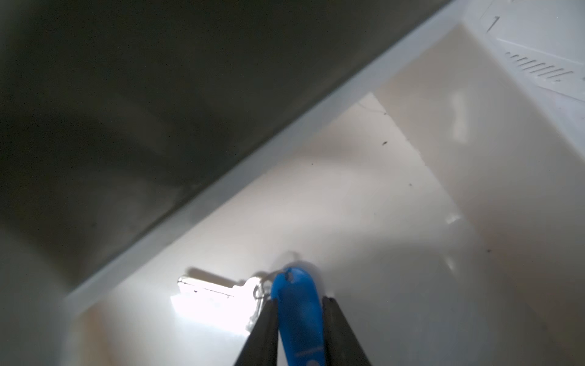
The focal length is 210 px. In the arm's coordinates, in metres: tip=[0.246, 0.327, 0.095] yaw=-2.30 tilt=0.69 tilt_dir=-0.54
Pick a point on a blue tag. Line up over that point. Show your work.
Blue tag: pixel (293, 285)
Where the gripper would land: (296, 306)
Error right in the picture: about 0.001 m
Error up in the picture: about 0.010 m
Picture right, in the arm's axes = (cos(yaw), sin(yaw)) = (cos(-2.30), sin(-2.30)) = (-0.666, -0.746)
Picture up, in the arm's axes = (-sin(yaw), cos(yaw)) = (0.746, -0.666)
Move = error right * picture right + error up * picture up = 0.001 * (-0.666, -0.746) + 0.010 * (0.746, -0.666) = (0.007, -0.007) m
Goal = tip + move = (0.246, 0.327) + (0.007, -0.007) = (0.253, 0.320) m
Distance to move = sqrt(0.007^2 + (-0.007)^2) = 0.010 m
Already lined up (within 0.02 m)? 0.010 < 0.02, so yes
